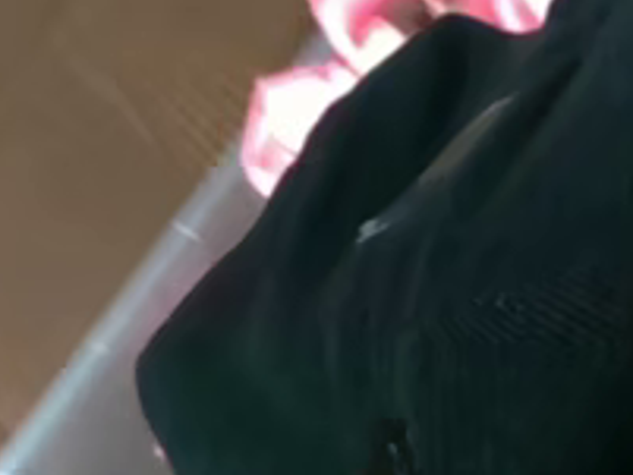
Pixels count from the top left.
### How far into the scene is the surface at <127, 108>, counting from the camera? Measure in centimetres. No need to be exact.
about 77cm

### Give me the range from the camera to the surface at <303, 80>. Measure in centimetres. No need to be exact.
about 35cm

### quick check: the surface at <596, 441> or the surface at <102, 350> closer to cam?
the surface at <596, 441>

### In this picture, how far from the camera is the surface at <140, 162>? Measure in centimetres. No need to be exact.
about 72cm

